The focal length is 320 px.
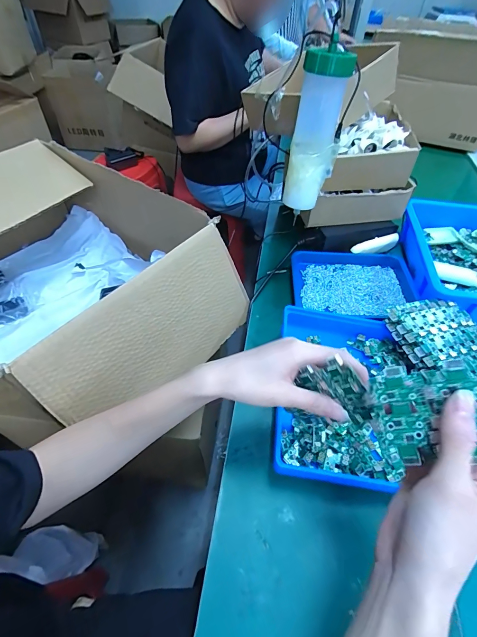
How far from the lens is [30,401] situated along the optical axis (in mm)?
768

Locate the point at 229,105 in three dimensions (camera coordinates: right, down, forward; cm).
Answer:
(-3.2, -77.8, 117.0)

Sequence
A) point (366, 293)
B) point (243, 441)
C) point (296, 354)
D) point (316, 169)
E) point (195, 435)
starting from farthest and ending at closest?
point (195, 435) → point (366, 293) → point (316, 169) → point (243, 441) → point (296, 354)

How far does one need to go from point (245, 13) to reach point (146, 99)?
0.69 m

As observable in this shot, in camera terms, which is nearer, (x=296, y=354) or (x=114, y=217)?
(x=296, y=354)

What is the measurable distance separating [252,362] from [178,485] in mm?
882

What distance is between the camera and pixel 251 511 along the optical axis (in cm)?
36.7

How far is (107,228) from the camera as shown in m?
0.75

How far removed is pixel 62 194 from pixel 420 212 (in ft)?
2.40

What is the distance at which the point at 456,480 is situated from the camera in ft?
0.62

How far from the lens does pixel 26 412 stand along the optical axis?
76.4 cm

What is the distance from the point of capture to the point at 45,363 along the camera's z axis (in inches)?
14.20

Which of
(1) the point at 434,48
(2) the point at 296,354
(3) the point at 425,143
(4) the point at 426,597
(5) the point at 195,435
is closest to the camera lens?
(4) the point at 426,597

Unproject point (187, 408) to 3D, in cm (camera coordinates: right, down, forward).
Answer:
(-5.0, 8.8, 31.3)

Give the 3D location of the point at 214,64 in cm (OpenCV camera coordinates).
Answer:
(-7.9, -83.9, 106.2)

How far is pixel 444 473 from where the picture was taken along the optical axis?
7.63 inches

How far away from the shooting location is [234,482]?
1.272 ft

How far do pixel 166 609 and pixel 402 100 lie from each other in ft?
4.50

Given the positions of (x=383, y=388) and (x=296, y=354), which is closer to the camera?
(x=383, y=388)

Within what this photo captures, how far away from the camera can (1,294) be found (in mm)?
692

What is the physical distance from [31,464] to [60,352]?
0.12m

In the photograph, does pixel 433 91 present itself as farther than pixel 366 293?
Yes

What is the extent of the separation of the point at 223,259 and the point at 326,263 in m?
0.23
